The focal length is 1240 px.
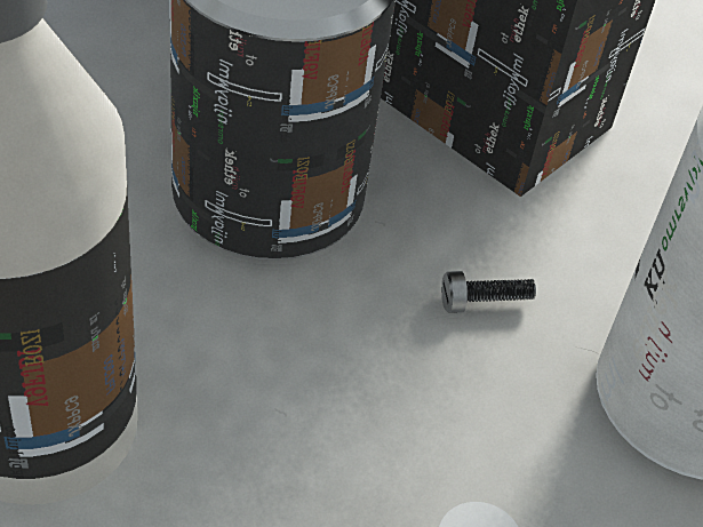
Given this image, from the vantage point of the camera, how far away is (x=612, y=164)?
20.27 inches

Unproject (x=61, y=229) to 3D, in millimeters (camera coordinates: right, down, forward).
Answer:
(-70, -8, 301)

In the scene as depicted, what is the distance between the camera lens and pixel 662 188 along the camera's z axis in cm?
50.8

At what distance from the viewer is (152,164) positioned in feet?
1.599

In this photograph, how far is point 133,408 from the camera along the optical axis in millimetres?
391

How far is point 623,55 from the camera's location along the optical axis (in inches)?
19.22

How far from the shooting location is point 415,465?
0.407m

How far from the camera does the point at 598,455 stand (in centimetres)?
41.7

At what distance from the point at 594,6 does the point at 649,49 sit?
142 millimetres

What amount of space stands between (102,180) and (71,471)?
0.113 m

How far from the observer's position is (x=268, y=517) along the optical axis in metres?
0.389

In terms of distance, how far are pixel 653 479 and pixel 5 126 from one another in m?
0.244

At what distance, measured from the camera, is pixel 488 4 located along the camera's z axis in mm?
454

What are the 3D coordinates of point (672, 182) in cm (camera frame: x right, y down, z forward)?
(9.6, -2.4, 36.7)

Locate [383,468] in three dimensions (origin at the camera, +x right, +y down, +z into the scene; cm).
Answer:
(1.0, 6.7, 40.5)
